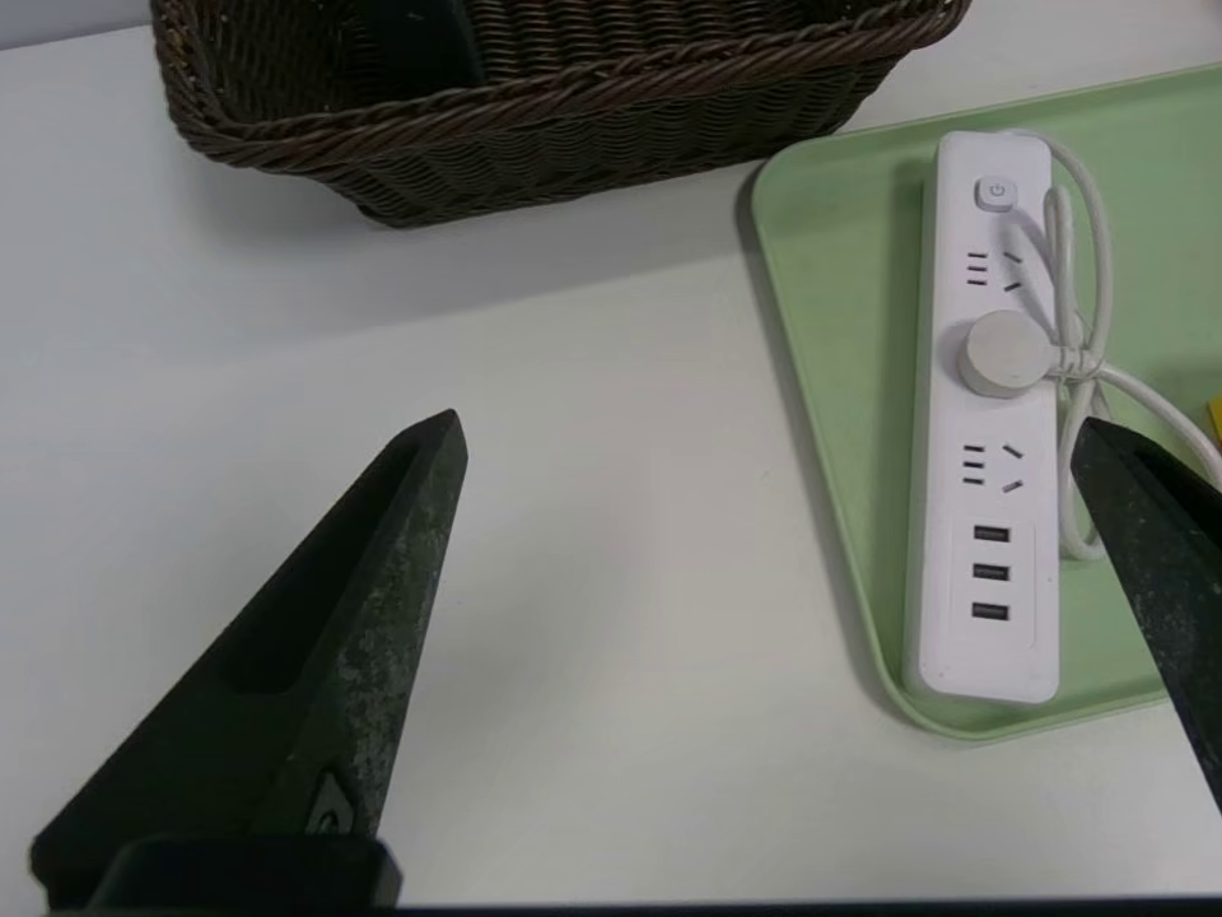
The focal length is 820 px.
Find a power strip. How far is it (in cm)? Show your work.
Pixel: (980, 615)
Opposite edges: (915, 416), (1055, 418)
Size in pixels = sqrt((1055 - 915)^2 + (418 - 416)^2) = 140 px
Physical size ≈ 5.1 cm
Depth = focal length * physical size / size in pixels = 820 * 5.1 / 140 = 29.9 cm
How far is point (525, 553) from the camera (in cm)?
33.1
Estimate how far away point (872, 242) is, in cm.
37.3
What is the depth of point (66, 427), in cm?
35.7
